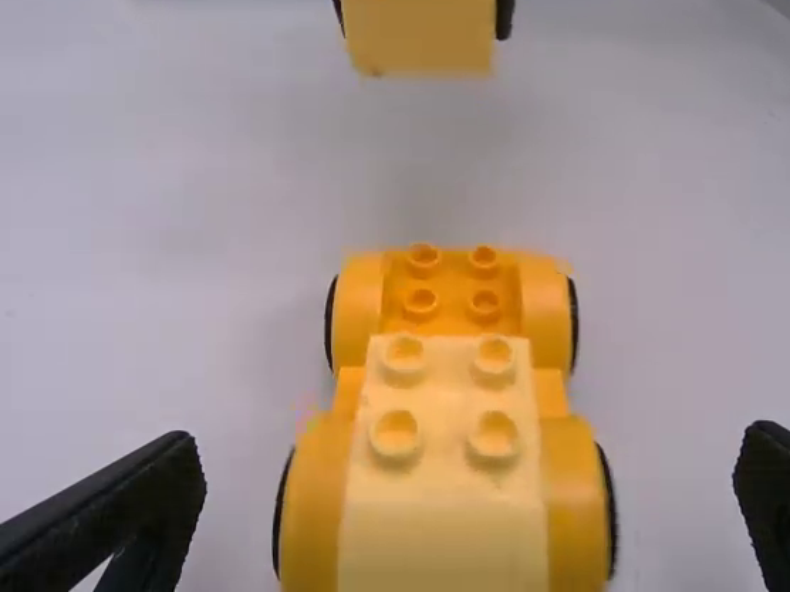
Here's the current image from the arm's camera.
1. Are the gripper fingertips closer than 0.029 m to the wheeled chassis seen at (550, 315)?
no
